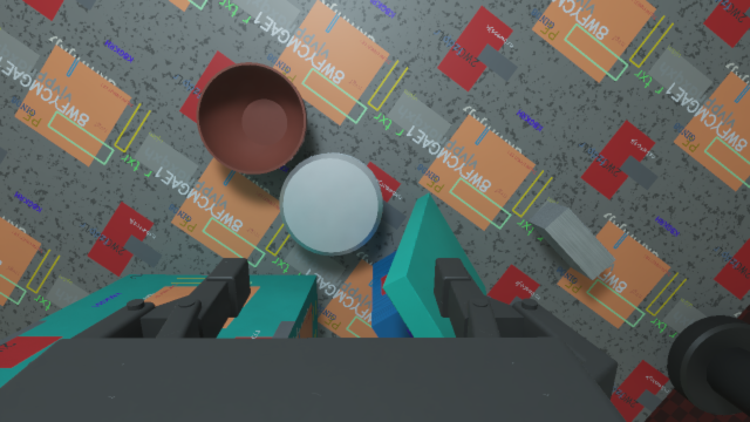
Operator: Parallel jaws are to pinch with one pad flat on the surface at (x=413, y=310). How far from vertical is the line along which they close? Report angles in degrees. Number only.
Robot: 13
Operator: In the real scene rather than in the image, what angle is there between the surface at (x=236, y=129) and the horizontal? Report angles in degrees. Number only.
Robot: 40
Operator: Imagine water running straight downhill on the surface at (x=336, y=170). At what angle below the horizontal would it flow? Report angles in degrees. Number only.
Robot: 0
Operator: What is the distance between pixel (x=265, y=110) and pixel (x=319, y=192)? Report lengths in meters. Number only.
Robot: 0.090
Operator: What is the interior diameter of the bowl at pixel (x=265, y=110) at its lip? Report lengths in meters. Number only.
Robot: 0.081
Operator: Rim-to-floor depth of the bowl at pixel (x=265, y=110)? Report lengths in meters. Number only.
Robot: 0.039
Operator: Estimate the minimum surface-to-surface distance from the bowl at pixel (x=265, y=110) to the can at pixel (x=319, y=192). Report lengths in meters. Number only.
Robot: 0.006
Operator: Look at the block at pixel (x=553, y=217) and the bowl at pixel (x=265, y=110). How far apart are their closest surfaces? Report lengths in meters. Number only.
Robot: 0.206
